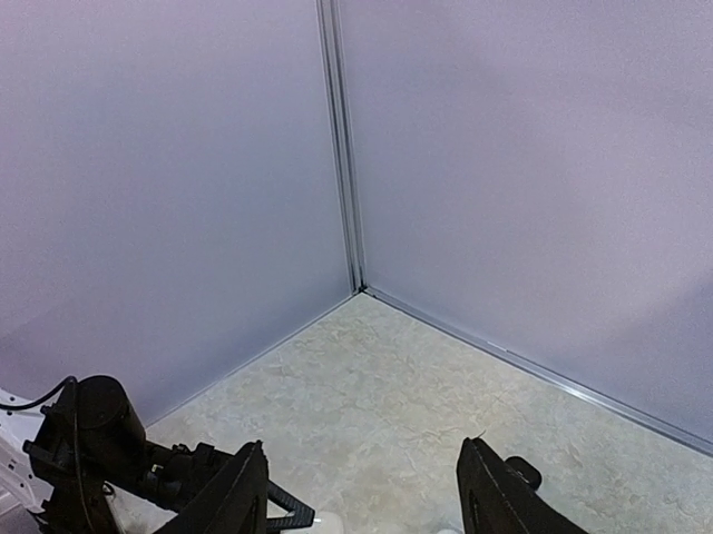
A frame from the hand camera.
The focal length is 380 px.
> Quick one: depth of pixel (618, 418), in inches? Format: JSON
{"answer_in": 20.1}
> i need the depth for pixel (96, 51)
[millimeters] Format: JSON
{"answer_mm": 403}
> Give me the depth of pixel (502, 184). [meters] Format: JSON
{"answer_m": 0.573}
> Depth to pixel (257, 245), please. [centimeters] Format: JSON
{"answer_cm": 73.5}
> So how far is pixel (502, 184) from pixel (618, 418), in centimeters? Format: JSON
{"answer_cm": 45.5}
